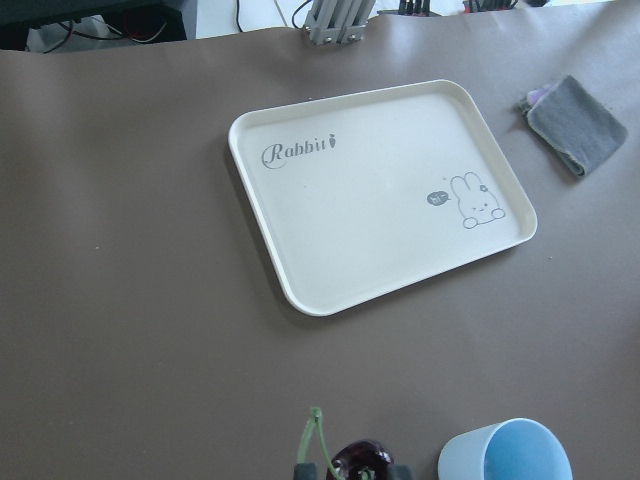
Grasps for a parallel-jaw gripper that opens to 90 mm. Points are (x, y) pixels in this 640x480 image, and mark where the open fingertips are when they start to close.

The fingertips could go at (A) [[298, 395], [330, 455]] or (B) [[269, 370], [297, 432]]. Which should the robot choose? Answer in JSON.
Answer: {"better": "A", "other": "finger_hits_object"}

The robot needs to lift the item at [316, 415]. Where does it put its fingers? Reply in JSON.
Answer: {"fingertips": [[293, 423], [329, 440]]}

